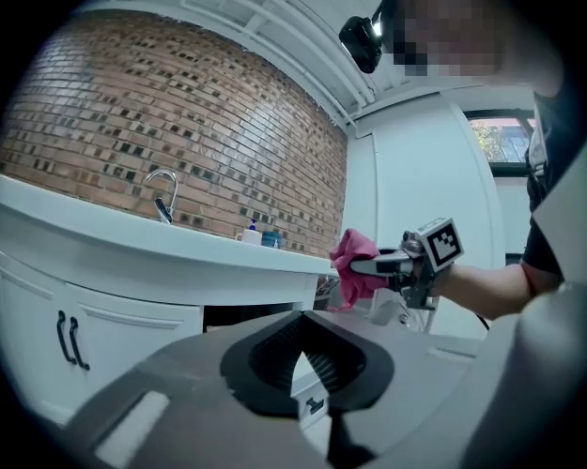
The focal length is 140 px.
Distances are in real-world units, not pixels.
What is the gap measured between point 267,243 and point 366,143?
68.73 inches

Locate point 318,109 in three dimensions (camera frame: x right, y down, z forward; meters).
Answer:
(0.270, -1.379, 1.246)

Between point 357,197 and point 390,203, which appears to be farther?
point 357,197

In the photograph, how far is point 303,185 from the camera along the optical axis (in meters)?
1.08

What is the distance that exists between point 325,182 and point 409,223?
815 mm

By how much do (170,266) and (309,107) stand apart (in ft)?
5.55

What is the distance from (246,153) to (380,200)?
1.18m

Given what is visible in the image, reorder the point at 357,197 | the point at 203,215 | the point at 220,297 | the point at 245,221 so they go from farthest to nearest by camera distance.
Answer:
the point at 357,197
the point at 245,221
the point at 203,215
the point at 220,297

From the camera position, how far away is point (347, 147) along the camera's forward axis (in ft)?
5.18

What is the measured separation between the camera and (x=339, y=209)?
54.86 inches

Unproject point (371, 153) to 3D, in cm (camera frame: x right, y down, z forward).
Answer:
(86.7, -91.8, 134.3)

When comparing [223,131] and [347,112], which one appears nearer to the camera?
[223,131]

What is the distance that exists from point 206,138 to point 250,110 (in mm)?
403

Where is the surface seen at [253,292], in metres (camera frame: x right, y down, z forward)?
(-0.096, 0.137, 0.315)

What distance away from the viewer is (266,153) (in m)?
0.87

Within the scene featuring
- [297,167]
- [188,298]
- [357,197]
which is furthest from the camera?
[357,197]

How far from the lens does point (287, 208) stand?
3.211ft

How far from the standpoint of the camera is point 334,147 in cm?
138.5

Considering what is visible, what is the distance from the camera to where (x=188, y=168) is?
1.896 ft

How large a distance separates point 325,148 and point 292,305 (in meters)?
1.42

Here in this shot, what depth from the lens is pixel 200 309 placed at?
24.0cm

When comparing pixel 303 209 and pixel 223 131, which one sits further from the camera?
pixel 303 209

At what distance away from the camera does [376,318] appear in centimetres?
74.0
